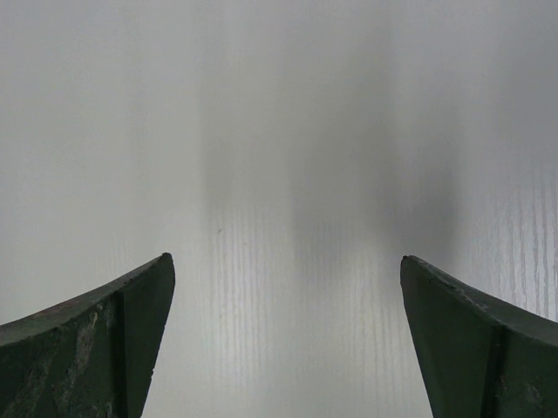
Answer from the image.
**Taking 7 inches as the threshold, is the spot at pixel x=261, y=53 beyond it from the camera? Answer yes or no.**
Yes.

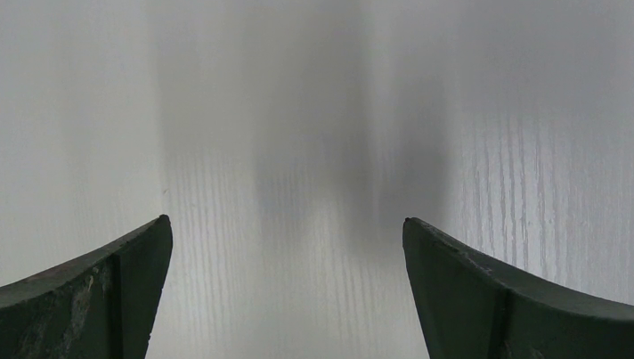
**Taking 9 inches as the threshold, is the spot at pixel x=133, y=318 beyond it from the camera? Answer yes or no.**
No.

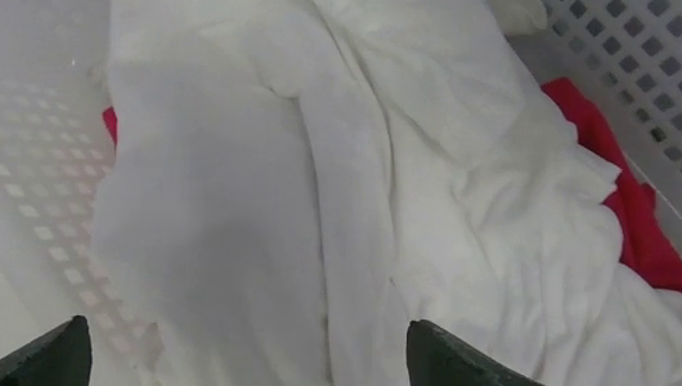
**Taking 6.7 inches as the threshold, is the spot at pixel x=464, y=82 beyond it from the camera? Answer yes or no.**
Yes.

